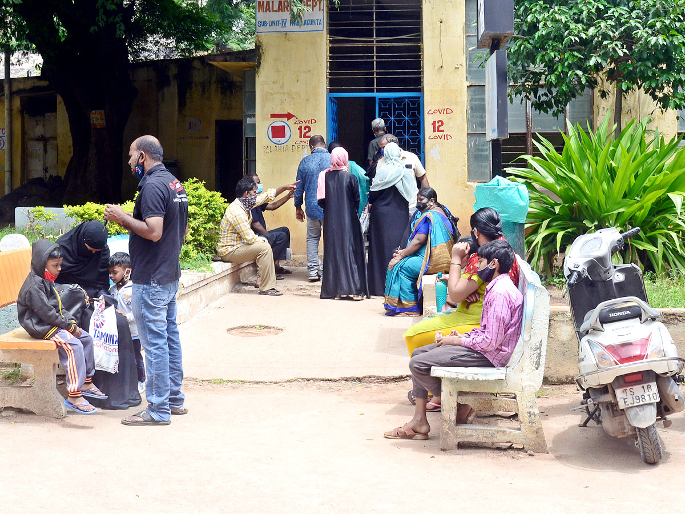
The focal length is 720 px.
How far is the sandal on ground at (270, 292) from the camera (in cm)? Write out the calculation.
Endpoints: (259, 293), (282, 293)
True size: about 28.6 cm
Apparent size = 282 - 259 = 23 px
Depth = focal length * true size / apparent size = 720 * 28.6 / 23 = 895.3 cm
